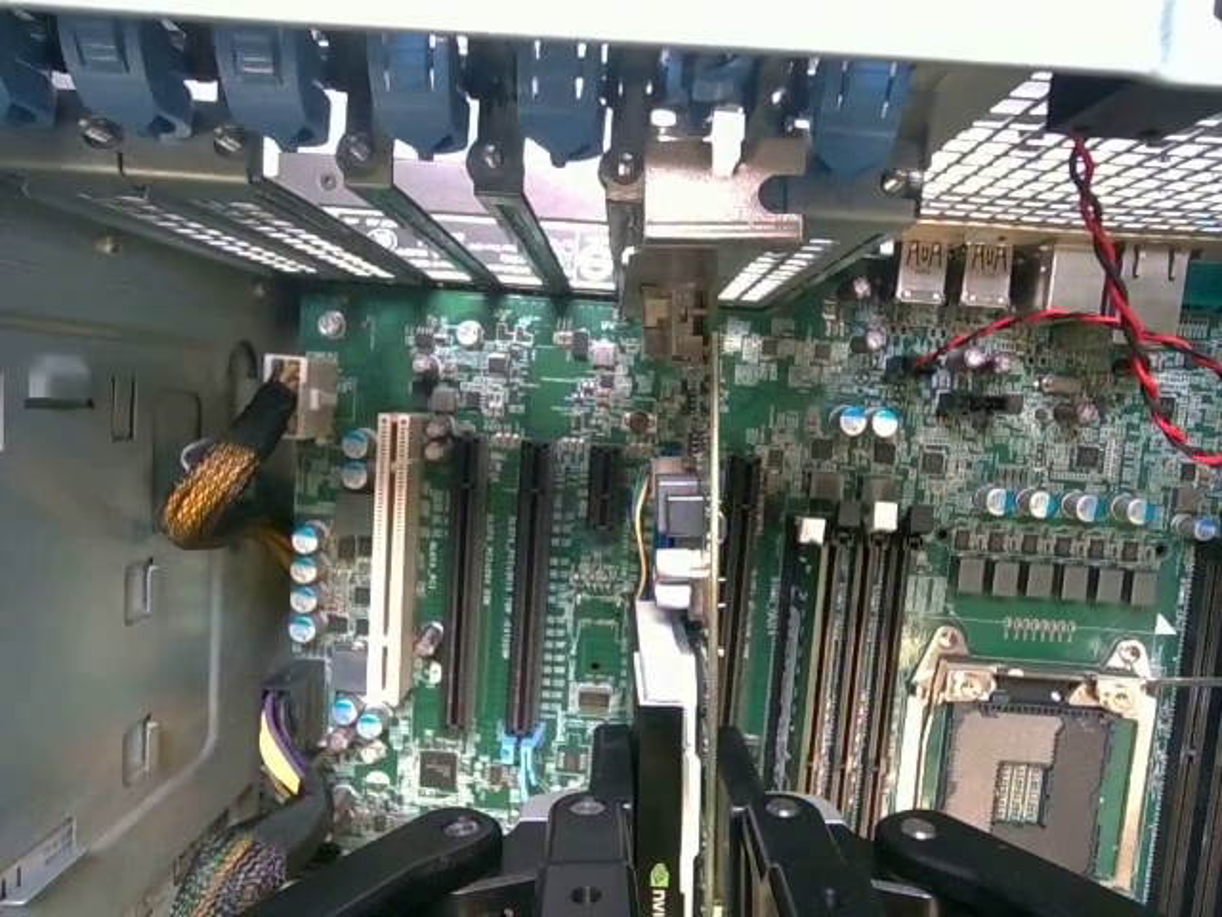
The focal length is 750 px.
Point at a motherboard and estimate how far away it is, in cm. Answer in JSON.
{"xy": [957, 564], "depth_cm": 22.6}
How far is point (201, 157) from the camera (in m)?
0.11
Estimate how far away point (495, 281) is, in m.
0.21
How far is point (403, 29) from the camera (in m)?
0.07
